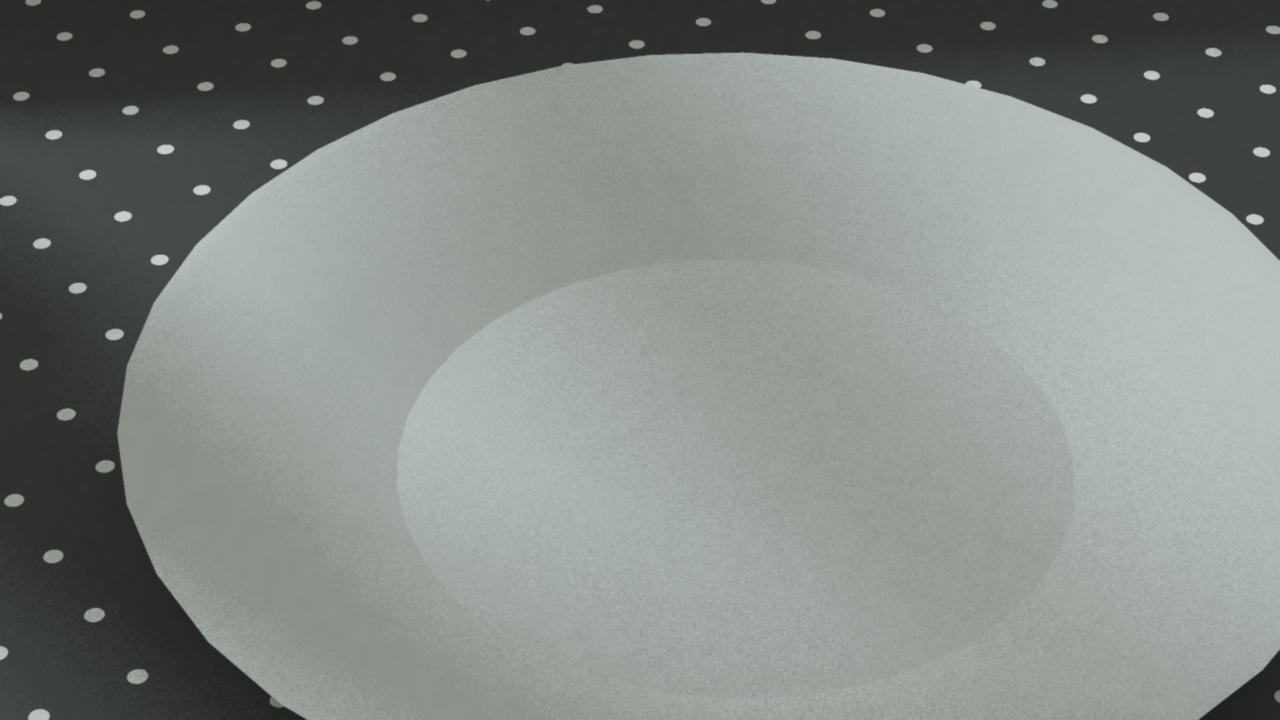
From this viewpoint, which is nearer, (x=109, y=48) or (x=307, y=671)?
(x=307, y=671)

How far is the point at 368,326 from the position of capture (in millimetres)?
407

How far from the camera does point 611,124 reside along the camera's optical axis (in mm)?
438

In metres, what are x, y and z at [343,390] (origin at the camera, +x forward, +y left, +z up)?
(0.397, 0.041, -0.004)

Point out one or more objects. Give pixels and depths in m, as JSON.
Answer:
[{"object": "plate", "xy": [720, 410], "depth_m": 0.400}]

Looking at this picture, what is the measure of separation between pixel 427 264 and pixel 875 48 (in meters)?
0.103

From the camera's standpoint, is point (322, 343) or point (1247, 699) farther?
point (322, 343)

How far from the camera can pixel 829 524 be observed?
38.1 cm

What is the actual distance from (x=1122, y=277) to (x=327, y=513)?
0.120 metres

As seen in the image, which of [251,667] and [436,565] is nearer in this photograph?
[251,667]

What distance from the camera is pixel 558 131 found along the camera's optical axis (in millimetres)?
437

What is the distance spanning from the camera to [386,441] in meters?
0.394

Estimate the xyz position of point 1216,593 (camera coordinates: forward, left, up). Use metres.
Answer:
(0.356, -0.072, -0.029)

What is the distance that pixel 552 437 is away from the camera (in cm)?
39.6

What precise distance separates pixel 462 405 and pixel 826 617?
0.065 meters

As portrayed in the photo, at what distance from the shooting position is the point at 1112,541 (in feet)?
1.227

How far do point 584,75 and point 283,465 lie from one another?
94mm

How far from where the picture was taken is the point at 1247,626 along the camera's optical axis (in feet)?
1.140
